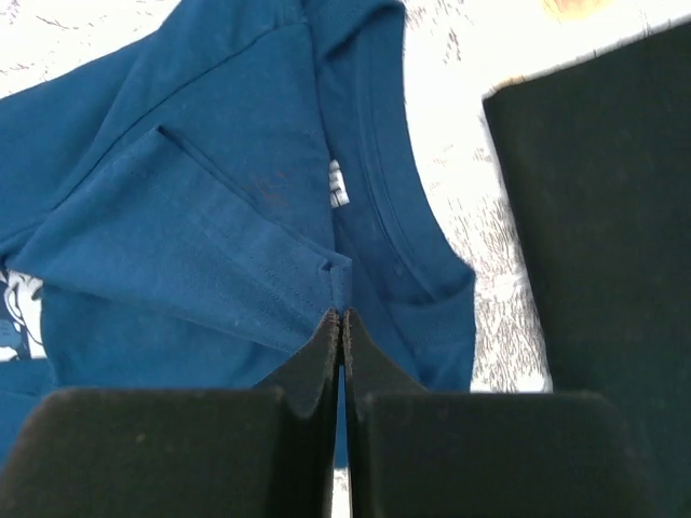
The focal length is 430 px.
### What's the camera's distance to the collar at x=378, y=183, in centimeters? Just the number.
21.8

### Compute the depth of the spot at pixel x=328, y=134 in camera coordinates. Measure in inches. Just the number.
8.6

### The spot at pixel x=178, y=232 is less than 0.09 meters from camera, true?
no

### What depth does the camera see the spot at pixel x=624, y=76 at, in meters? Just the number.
0.179

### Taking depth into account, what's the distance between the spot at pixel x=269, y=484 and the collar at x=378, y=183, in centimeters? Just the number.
19.4

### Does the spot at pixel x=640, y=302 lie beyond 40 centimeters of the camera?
no

